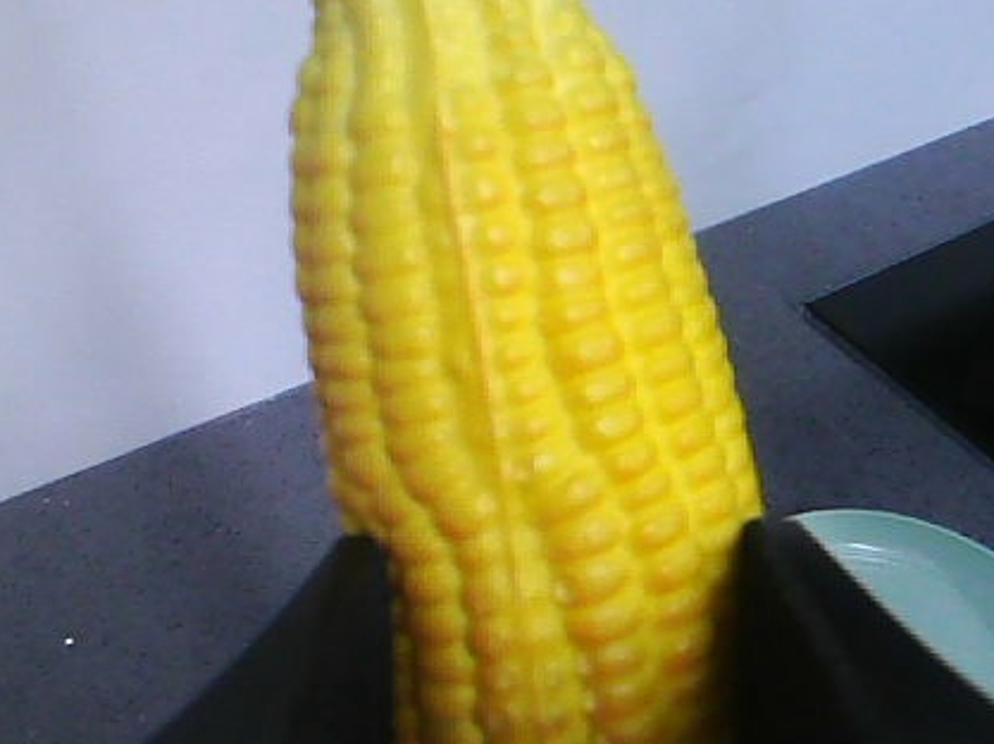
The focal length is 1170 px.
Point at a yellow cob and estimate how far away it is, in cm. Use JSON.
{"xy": [535, 425], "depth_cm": 10.8}
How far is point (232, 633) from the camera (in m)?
0.547
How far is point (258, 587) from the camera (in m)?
0.566
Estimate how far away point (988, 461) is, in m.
0.654
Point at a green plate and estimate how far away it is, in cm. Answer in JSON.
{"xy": [992, 623], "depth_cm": 56.6}
